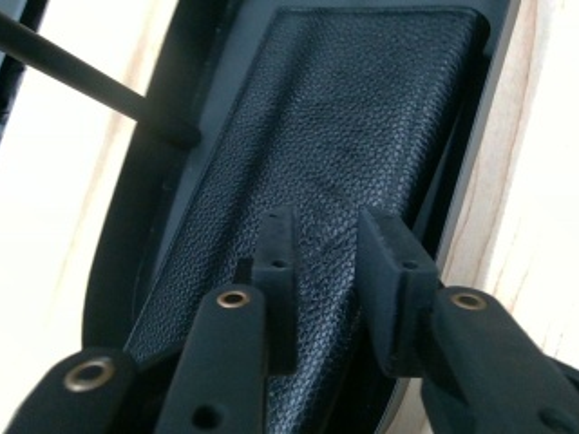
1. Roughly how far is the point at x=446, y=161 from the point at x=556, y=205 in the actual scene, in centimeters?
3.9
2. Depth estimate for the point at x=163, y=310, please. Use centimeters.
16.8
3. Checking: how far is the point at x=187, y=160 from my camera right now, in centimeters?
21.7
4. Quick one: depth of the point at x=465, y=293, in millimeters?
74
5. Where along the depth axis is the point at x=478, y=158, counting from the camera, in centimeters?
14.9
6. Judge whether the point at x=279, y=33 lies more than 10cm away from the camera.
Yes.
